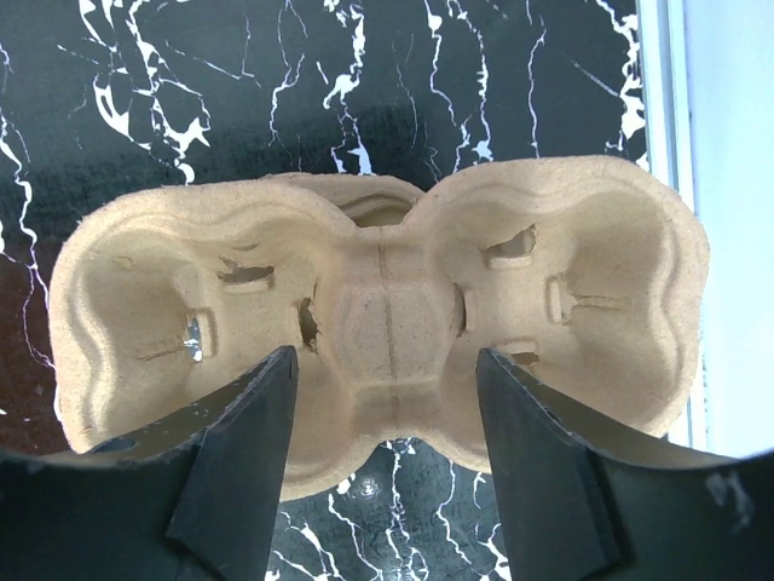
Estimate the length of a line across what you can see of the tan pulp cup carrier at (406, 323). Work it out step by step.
Real span: about 21.2 cm
Edges: (56, 361), (700, 292)
Span in the image = sqrt((700 - 56)^2 + (361 - 292)^2) = 648 px
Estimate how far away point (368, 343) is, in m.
0.151
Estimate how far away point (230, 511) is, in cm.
8.7
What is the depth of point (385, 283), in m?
0.151
